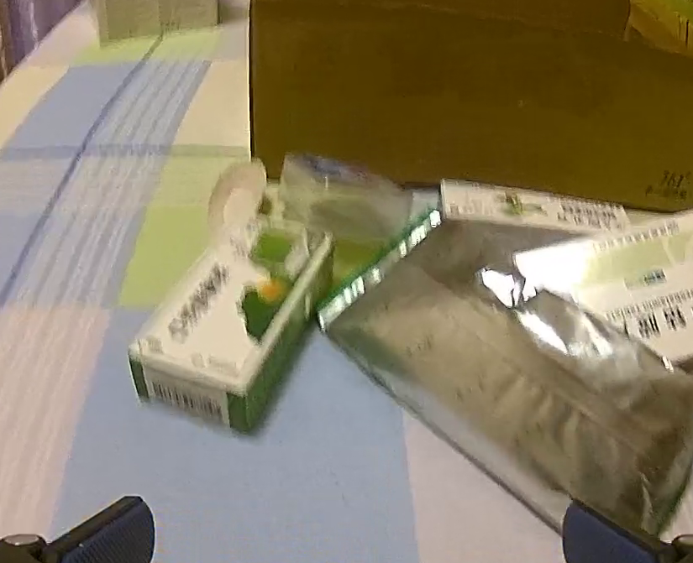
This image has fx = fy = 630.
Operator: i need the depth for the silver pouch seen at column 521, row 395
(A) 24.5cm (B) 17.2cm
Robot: (A)
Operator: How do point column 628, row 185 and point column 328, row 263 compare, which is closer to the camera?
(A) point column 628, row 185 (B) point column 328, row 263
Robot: (B)
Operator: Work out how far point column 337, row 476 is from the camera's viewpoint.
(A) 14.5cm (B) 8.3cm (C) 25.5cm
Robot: (C)
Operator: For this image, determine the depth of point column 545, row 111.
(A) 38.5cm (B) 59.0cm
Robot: (A)
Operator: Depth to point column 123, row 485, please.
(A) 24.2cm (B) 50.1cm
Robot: (A)
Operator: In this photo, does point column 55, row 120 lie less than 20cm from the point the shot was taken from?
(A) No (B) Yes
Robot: (A)
